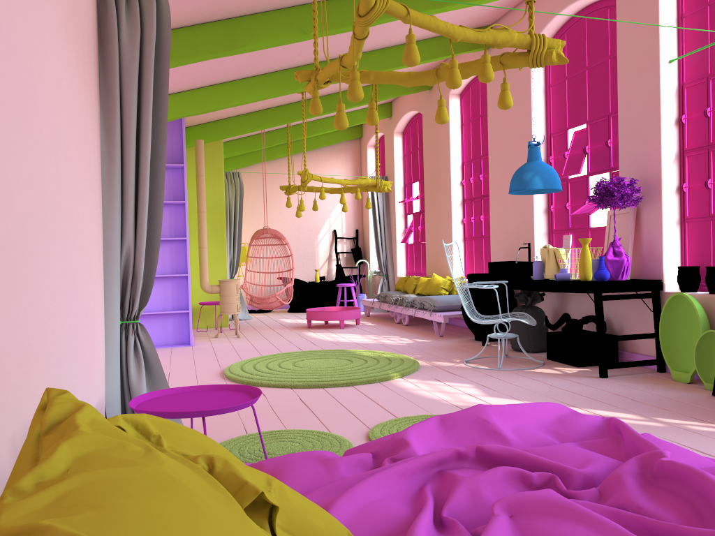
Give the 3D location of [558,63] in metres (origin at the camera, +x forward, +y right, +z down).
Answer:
(3.95, 1.28, -1.35)

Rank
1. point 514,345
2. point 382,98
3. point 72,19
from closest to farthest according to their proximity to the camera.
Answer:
point 72,19
point 514,345
point 382,98

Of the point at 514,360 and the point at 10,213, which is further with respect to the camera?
the point at 514,360

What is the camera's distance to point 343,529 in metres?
1.50

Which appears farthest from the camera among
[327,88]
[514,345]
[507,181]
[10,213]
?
[327,88]

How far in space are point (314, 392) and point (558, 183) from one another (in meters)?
3.13

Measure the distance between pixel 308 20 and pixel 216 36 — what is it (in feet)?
2.72

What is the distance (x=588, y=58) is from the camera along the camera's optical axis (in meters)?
6.68

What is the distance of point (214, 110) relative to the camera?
7.33 meters

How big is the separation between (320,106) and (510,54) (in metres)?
1.35

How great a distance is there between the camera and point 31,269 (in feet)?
5.67

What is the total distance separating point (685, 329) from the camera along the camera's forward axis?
5153mm

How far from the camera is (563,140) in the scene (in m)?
7.14

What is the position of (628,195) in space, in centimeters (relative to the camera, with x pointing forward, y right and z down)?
(551, 241, -71)

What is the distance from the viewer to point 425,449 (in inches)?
85.2

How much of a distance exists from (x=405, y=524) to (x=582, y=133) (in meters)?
6.22

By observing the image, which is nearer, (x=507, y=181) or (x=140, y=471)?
(x=140, y=471)

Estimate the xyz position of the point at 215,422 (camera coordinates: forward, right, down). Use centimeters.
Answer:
(415, -95, 99)

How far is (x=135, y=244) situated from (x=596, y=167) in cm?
500

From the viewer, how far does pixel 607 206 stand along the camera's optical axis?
5529 mm

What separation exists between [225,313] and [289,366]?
10.2ft

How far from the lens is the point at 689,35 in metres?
5.36
